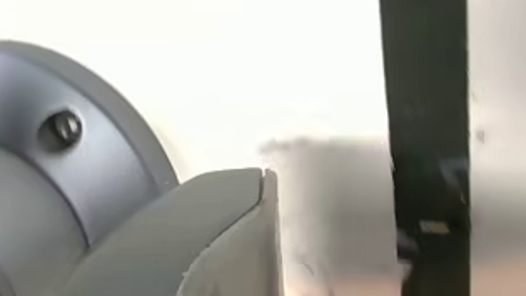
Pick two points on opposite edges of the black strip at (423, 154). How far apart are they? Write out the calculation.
Real size ≈ 1.9 cm
Opposite edges: (392, 155), (467, 153)
Size in pixels = sqrt((467 - 392)^2 + (155 - 153)^2) = 75 px
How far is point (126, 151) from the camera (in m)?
0.187
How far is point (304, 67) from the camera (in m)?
0.169
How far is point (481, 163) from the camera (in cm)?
16.7
